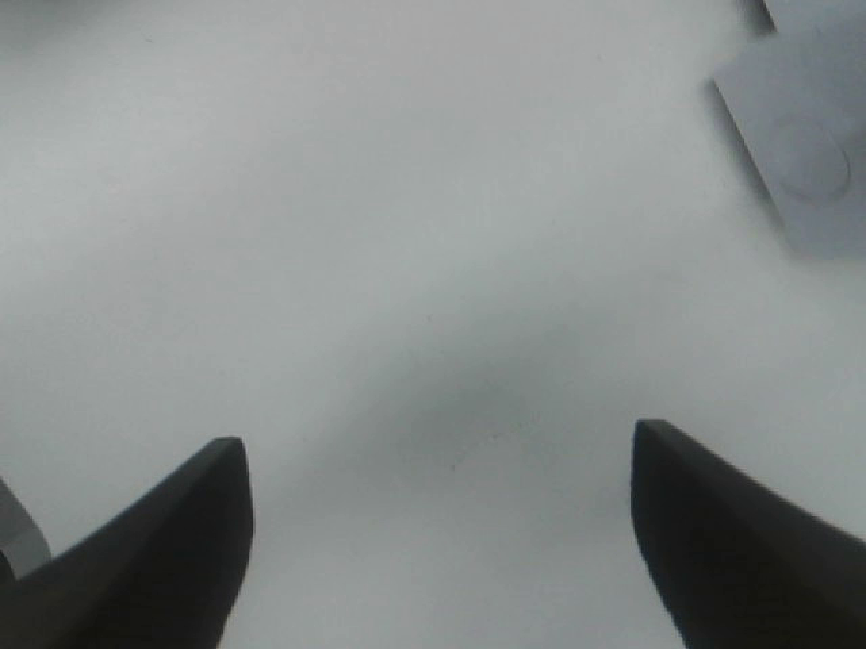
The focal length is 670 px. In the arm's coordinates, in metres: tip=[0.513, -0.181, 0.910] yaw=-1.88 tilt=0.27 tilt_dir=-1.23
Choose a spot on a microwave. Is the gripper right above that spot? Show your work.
Microwave: at (799, 149)
Where the gripper would land: (350, 318)
Error right in the picture ≈ 0.158 m
Error up in the picture ≈ 0.066 m
Picture right, in the arm's axes = (cos(yaw), sin(yaw)) = (cos(-1.88), sin(-1.88)) = (-0.304, -0.953)
Picture up, in the arm's axes = (-sin(yaw), cos(yaw)) = (0.953, -0.304)
Move = error right × picture right + error up × picture up = 0.158 × (-0.304, -0.953) + 0.066 × (0.953, -0.304) = (0.015, -0.171) m
New position = tip + move = (0.513, -0.181) + (0.015, -0.171) = (0.528, -0.352) m
Distance to move = √(0.015² + (-0.171)²) = 0.172 m
Lined up (within 0.02 m)? 0.172 ≥ 0.02, so no
